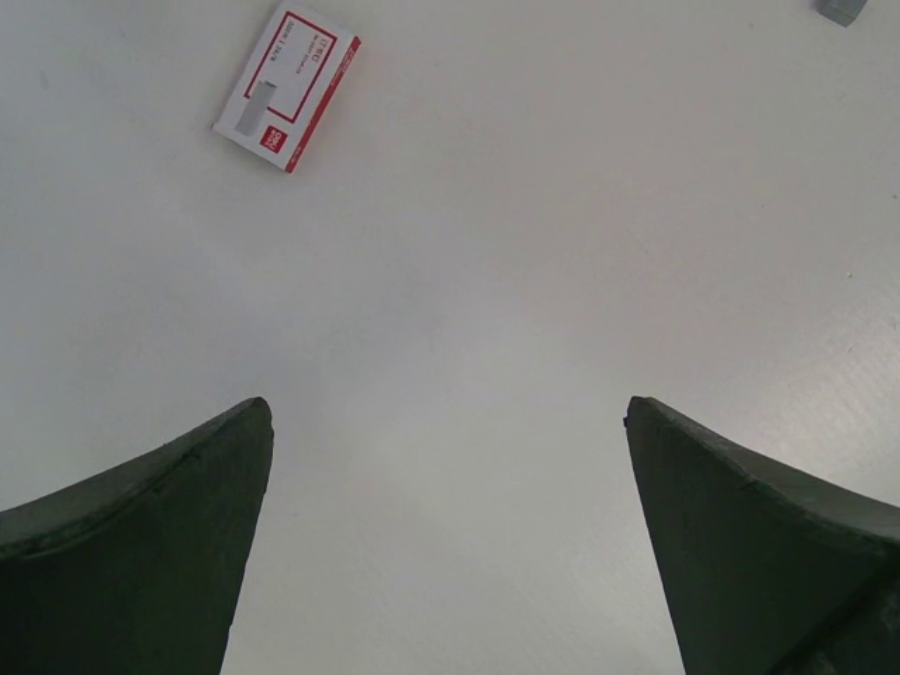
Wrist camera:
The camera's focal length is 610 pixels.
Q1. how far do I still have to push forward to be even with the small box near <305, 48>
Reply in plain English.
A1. 19.1cm forward.

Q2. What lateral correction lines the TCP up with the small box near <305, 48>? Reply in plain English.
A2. Best guess: 6.5cm to the left.

